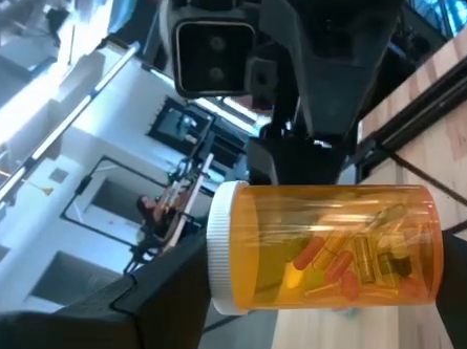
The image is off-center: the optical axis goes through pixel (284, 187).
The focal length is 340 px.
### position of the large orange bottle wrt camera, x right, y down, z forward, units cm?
(0.9, 1.6, 9.2)

